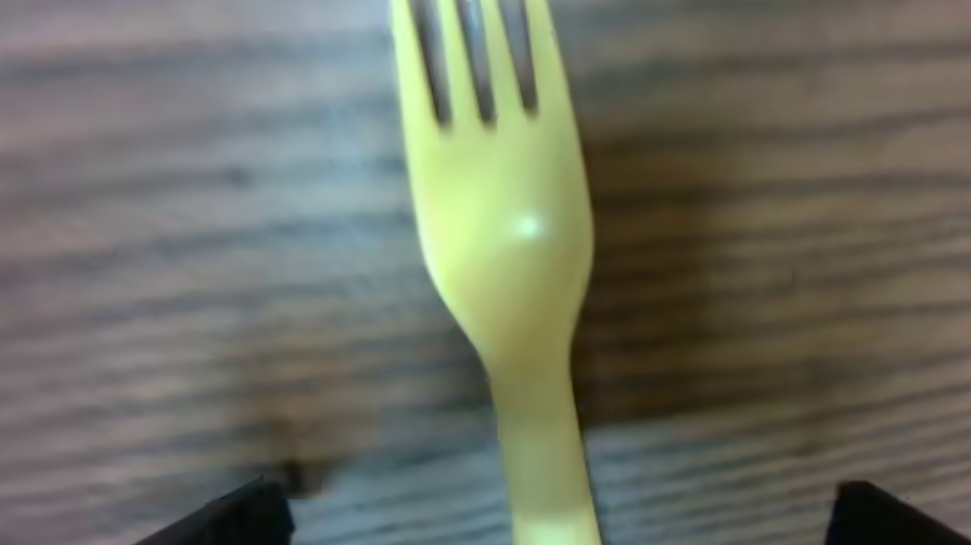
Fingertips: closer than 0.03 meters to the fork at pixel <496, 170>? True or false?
false
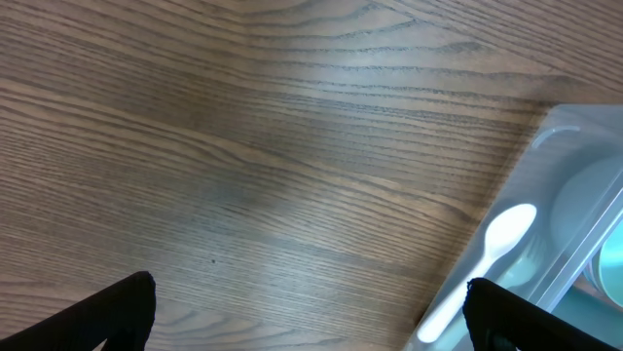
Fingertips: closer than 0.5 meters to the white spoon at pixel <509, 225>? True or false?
true
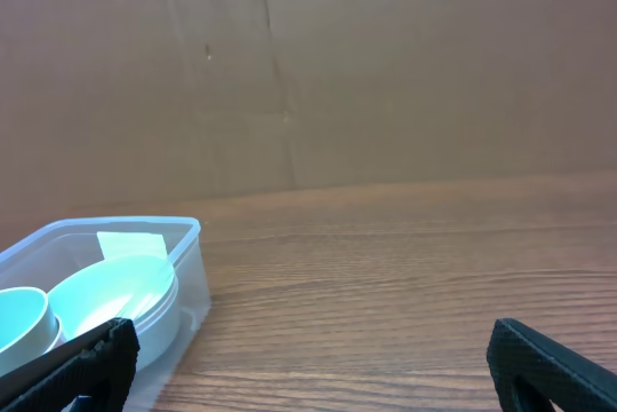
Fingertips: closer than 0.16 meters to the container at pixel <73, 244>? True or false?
false
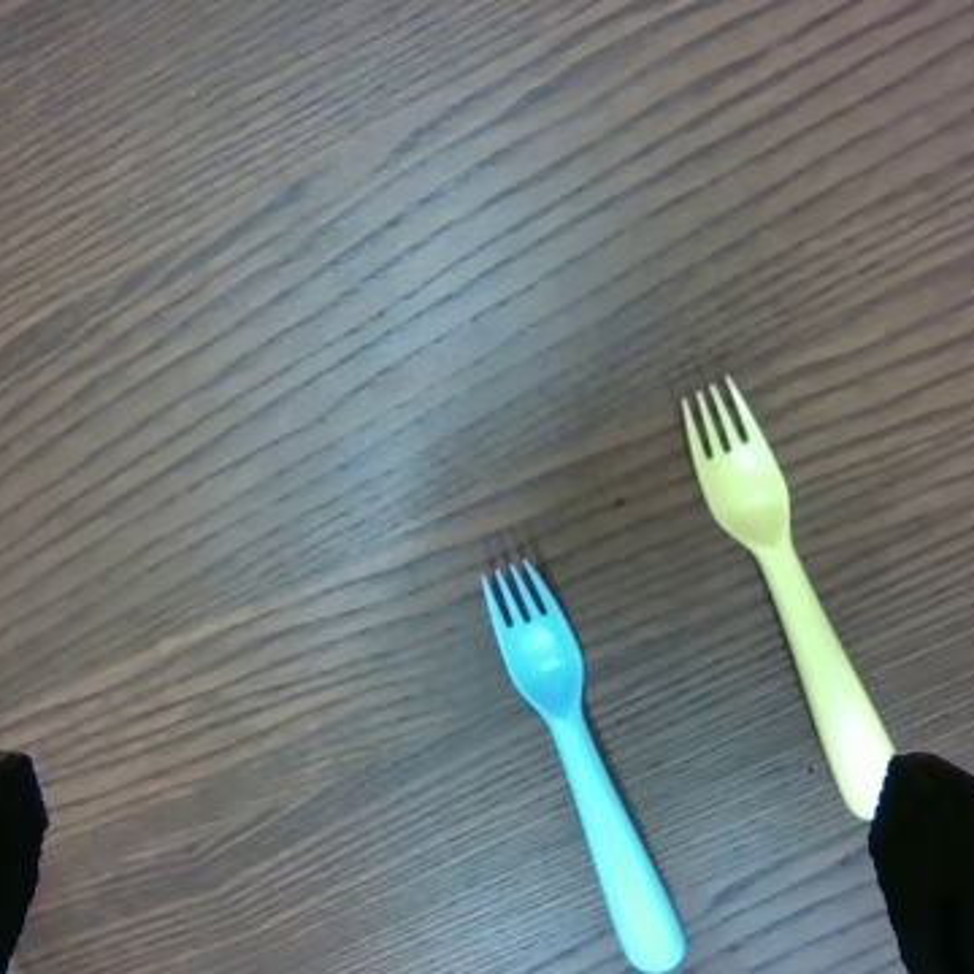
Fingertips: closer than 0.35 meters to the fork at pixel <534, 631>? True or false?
true
